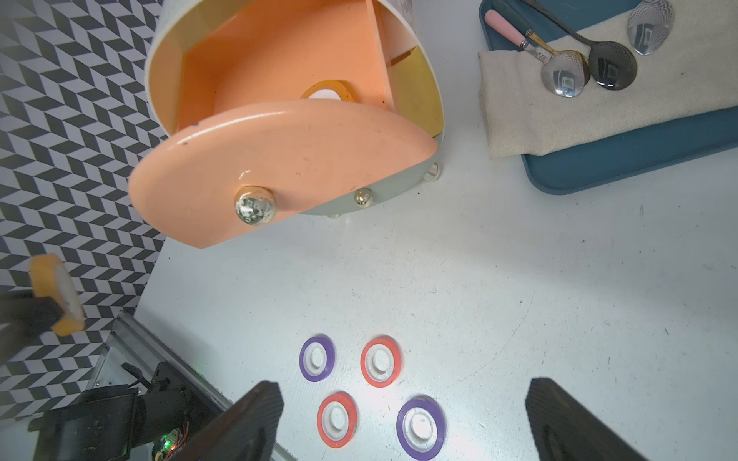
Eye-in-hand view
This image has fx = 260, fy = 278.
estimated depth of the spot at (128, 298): 22.6 inches.
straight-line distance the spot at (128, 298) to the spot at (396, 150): 29.3 inches.
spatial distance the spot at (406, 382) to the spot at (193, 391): 13.5 inches.
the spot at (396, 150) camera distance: 5.6 inches.
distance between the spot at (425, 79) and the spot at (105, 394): 20.0 inches.
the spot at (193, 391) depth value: 15.6 inches.
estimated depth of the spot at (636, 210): 9.8 inches.
